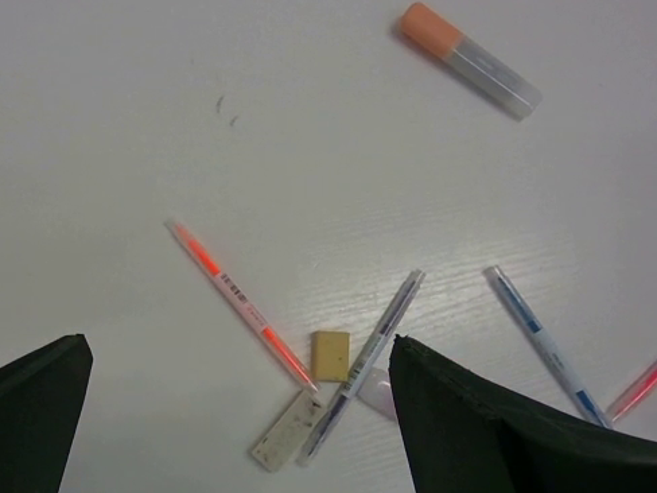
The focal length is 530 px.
Q: If the robot kept only the right half of the image, would the orange-pink pen near (x=224, y=283) still be visible?
A: no
Q: Viewed from the camera, which direction does the orange-pink pen near (x=224, y=283) move if it trades places with the blue-grey pen near (x=385, y=326): left or right?
A: right
